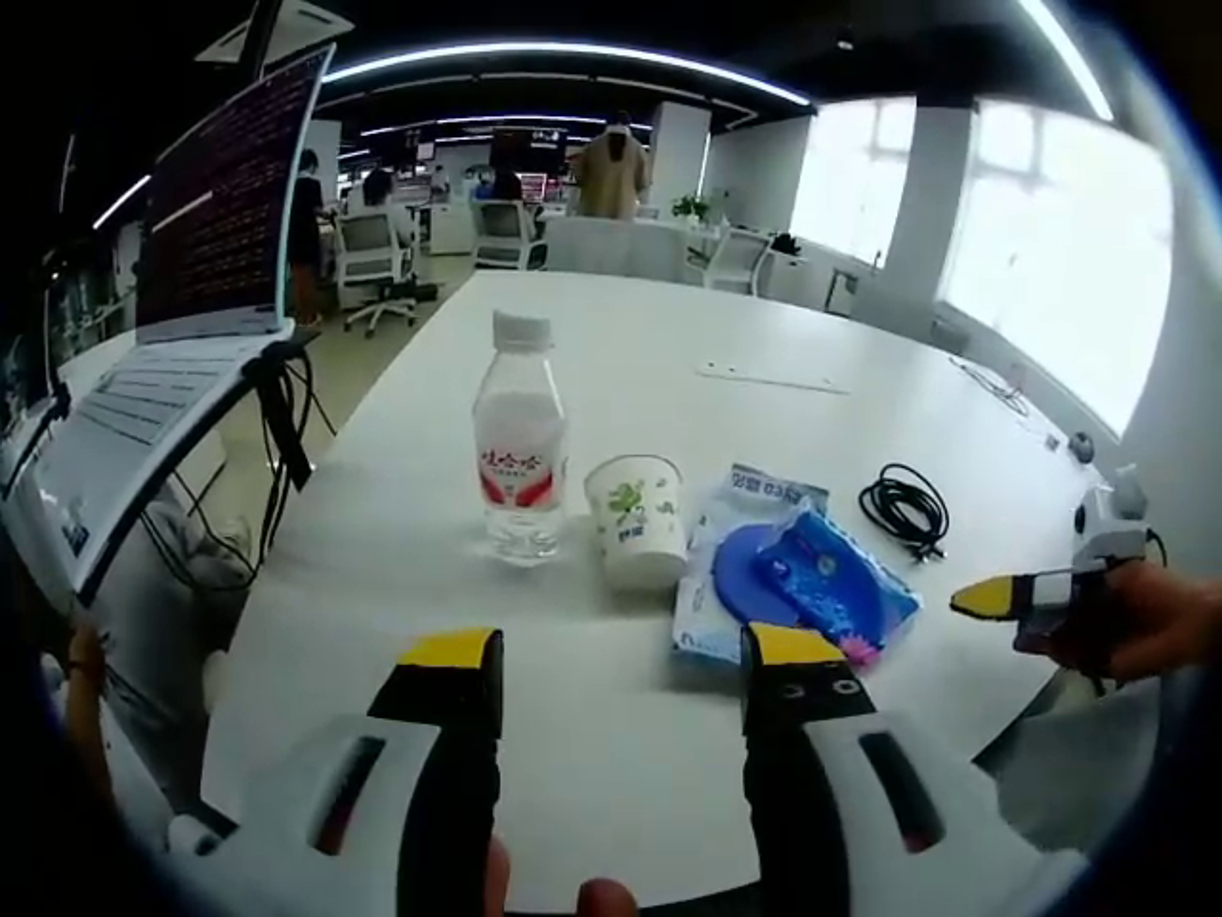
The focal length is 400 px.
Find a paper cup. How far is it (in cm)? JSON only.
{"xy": [631, 488], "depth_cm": 26.5}
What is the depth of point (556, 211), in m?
2.709
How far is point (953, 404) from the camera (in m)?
0.747
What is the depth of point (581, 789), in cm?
15.5
